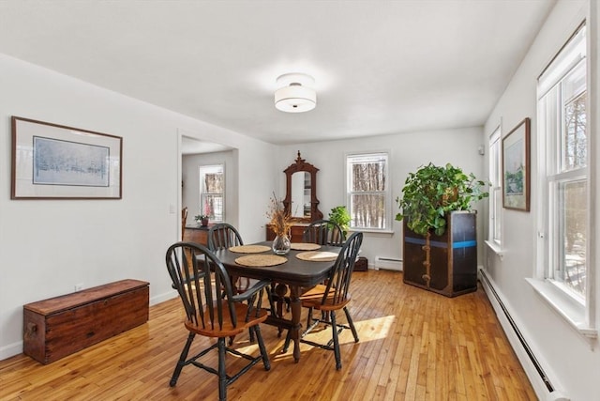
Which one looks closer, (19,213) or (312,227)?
(19,213)

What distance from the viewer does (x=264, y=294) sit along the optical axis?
3.86 metres

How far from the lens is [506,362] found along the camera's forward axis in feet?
7.45

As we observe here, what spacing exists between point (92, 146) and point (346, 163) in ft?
12.7

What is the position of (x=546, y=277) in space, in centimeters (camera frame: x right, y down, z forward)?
(162, 51, 200)

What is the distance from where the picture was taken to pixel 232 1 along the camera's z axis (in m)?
1.70

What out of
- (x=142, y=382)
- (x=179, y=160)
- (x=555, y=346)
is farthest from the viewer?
(x=179, y=160)

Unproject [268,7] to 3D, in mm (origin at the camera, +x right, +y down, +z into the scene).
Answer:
(-179, -1102, 1737)

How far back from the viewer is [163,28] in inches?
77.2

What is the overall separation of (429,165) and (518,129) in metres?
1.80

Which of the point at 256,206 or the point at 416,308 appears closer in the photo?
the point at 416,308

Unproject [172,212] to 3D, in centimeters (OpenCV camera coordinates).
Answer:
(-159, 15, 379)

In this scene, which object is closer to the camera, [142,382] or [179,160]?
[142,382]

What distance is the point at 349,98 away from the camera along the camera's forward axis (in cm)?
329

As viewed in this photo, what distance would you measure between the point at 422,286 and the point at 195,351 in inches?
116

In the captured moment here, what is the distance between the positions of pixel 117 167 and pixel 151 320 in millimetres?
1603

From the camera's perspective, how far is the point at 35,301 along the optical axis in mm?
2504

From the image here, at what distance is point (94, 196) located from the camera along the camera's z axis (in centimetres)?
295

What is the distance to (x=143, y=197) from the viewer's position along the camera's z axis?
3.44 meters

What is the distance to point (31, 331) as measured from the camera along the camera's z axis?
7.76ft

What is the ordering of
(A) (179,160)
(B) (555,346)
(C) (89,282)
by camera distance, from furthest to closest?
(A) (179,160), (C) (89,282), (B) (555,346)

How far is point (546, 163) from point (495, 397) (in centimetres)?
153

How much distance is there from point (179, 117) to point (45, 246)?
2030 mm
